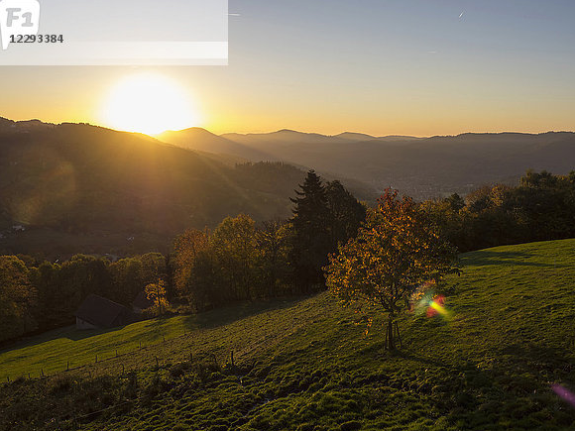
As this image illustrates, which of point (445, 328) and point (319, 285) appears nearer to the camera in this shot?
point (445, 328)

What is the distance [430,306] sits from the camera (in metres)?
34.2

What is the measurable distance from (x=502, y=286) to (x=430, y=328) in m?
10.9

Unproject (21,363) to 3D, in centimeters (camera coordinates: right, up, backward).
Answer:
(-4380, -2437, -5717)

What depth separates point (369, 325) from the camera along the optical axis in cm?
2579

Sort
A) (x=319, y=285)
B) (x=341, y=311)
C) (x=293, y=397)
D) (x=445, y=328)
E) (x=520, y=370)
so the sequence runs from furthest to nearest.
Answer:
(x=319, y=285), (x=341, y=311), (x=445, y=328), (x=293, y=397), (x=520, y=370)

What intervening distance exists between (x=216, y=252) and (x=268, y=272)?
464 inches

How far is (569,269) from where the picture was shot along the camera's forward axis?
114ft

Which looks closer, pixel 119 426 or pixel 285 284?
pixel 119 426

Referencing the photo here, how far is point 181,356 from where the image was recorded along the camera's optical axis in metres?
38.9

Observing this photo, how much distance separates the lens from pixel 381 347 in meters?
27.9

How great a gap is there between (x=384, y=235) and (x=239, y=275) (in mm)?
50948

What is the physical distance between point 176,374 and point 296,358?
442 inches

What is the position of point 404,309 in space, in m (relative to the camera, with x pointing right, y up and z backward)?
(11.15, -8.97, -32.84)

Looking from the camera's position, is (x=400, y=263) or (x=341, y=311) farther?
(x=341, y=311)

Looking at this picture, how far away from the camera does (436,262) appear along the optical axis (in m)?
24.6

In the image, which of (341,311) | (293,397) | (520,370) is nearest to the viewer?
(520,370)

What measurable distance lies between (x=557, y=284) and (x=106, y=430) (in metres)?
37.8

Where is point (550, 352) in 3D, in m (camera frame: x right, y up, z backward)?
(15.30, -7.97, -20.11)

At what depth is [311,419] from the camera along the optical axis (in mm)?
20097

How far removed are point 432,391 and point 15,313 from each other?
292ft

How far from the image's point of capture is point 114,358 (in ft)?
159

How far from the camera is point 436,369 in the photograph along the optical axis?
72.5 feet
